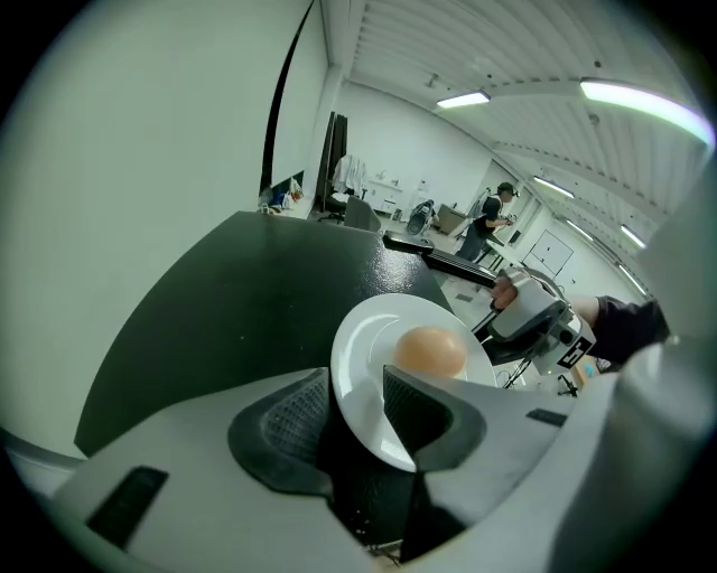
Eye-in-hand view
(1) The point at (296, 262) and the point at (401, 150): which one is nearer to the camera?
Solution: the point at (296, 262)
(2) Estimate the distance from the camera to the point at (307, 345).
Solution: around 14.2cm
(3) What's the camera depth reading for the point at (375, 167)?
Solution: around 333.8cm
